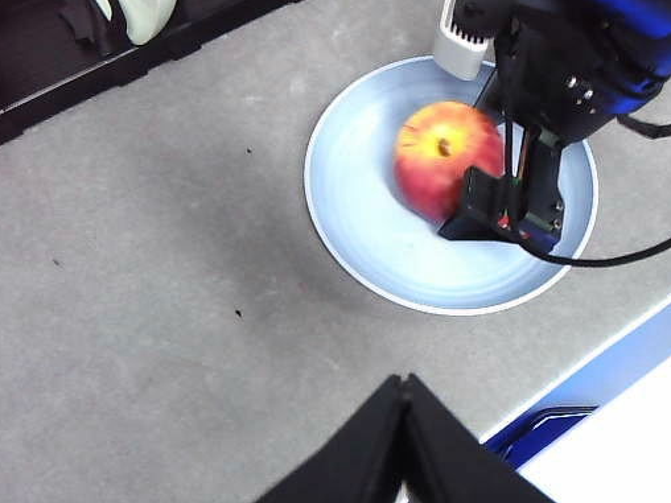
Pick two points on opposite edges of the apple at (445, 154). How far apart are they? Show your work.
True span ~ 7.6 cm
Opposite edges: (400, 191), (490, 119)
Span in the image = sqrt((490 - 400)**2 + (191 - 119)**2) = 115 px
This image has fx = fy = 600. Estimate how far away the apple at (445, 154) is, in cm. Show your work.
Distance from the camera = focal length * true span / span in the image = 600 * 7.6 / 115 = 39.7 cm
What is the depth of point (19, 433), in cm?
35.5
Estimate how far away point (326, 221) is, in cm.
39.9
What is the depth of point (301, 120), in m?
0.445
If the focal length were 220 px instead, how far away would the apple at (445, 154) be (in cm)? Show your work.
Distance from the camera = focal length * true span / span in the image = 220 * 7.6 / 115 = 14.5 cm
